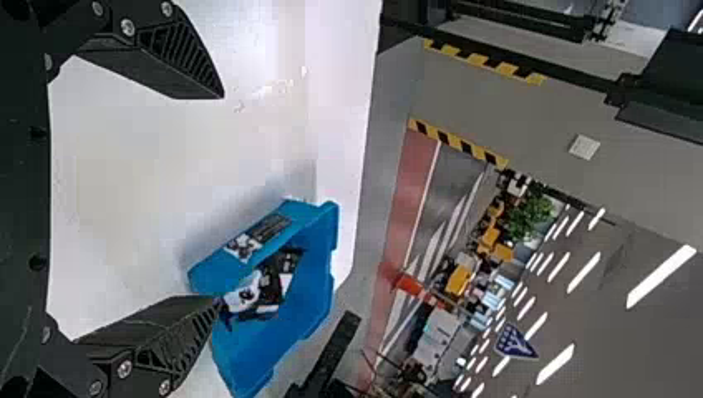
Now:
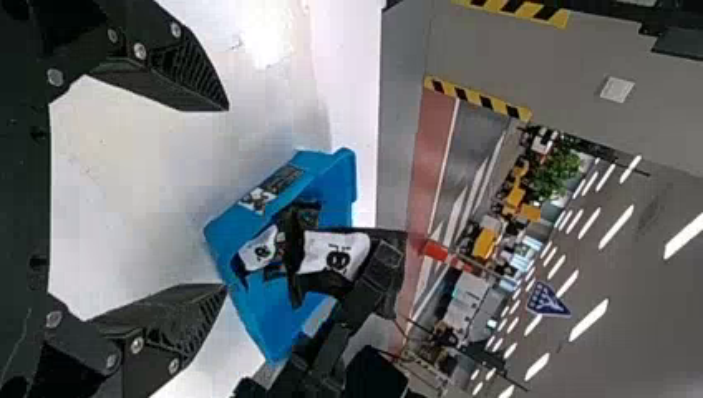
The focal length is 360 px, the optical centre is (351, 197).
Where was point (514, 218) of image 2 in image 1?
[488, 256]
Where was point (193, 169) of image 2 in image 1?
[185, 217]
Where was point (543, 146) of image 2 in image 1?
[517, 189]
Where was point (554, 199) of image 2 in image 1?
[527, 241]
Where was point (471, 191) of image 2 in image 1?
[448, 227]
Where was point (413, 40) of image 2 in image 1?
[401, 83]
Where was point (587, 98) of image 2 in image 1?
[558, 153]
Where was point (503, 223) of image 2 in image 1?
[477, 261]
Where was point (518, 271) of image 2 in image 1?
[489, 309]
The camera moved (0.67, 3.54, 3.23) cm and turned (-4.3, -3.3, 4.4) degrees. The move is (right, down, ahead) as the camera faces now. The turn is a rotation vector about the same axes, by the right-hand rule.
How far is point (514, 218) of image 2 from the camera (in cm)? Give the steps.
In image 1: (488, 256)
Lens distortion: small
Corrected for the turn = (488, 256) rotated by (4.3, 3.3, -4.4) degrees = (514, 218)
Disparity in x = 514 - 514 = 0 px, too small to triangulate
Estimated depth ~ 779.4 cm
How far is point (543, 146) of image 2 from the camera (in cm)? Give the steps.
In image 1: (517, 189)
Lens distortion: small
Corrected for the turn = (517, 189) rotated by (4.3, 3.3, -4.4) degrees = (542, 147)
Disparity in x = 542 - 543 = -1 px, too small to triangulate
Estimated depth ~ 747.4 cm
